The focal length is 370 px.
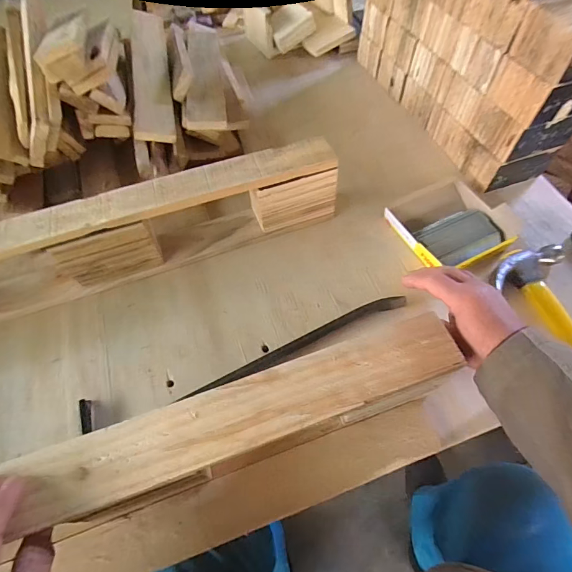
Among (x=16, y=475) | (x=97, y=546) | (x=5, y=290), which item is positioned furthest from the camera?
(x=5, y=290)

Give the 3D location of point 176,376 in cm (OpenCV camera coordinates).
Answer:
(-14.0, 11.6, 47.6)

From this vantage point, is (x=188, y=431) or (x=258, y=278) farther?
(x=258, y=278)

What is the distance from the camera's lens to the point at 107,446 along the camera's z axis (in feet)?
1.058

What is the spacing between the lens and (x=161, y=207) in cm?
46.5

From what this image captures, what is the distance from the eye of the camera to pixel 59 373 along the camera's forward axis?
0.482m

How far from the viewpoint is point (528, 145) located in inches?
21.32

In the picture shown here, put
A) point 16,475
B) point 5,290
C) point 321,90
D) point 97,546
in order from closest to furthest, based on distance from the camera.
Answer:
point 16,475
point 97,546
point 5,290
point 321,90

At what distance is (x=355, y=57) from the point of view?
83.5 cm

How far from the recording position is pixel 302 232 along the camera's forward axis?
57.9 centimetres

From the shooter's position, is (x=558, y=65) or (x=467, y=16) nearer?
(x=558, y=65)

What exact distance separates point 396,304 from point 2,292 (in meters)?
0.545

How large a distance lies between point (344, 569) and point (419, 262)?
0.760 m

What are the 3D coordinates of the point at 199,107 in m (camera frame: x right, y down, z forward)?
(-0.136, -0.283, 0.588)

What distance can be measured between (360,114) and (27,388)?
70.5 centimetres

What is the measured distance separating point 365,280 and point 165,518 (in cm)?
37.5

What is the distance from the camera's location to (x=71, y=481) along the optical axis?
30.9 cm

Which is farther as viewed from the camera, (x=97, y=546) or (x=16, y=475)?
(x=97, y=546)

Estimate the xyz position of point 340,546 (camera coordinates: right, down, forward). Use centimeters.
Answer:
(12.9, 61.7, 88.1)

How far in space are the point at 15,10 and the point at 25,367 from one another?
635 mm

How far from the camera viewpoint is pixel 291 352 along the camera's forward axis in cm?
47.8

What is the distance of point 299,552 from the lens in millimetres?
863

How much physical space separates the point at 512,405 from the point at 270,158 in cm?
40.0
